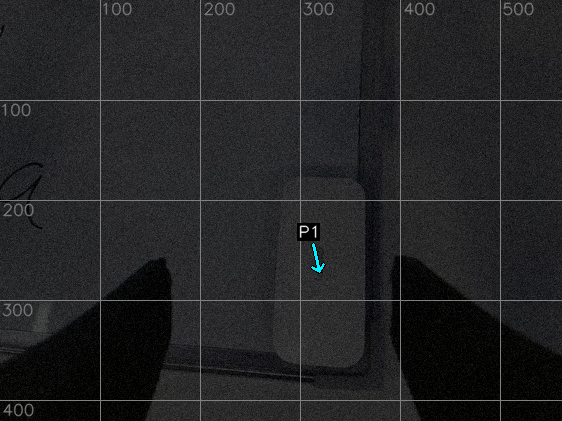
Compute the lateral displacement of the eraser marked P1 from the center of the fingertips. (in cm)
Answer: right by 3.1 cm
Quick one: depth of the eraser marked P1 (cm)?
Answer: roughly 30.3 cm
